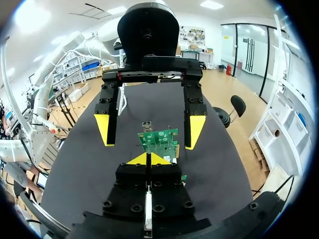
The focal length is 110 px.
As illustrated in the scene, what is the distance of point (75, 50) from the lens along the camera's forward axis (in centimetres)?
34.9

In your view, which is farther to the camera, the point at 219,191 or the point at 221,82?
the point at 221,82

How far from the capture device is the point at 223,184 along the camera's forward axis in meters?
0.18

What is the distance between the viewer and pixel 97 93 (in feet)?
8.34

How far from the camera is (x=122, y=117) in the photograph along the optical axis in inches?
17.20

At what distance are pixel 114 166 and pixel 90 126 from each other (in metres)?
0.24

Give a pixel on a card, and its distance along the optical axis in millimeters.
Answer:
(159,141), 183 millimeters

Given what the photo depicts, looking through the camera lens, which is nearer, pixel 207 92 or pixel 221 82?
pixel 207 92

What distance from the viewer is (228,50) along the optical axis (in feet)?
9.39

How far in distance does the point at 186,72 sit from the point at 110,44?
0.24m

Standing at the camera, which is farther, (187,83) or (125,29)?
(187,83)

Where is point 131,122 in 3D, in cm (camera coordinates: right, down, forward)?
(-8.6, 2.3, 40.8)

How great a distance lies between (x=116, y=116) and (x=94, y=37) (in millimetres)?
443

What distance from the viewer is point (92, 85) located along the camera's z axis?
3186mm

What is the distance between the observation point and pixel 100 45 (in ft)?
0.99

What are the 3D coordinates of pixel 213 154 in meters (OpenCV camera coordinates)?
(0.175, 0.113, 0.259)

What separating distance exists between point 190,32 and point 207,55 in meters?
1.22

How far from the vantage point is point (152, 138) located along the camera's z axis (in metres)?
0.18
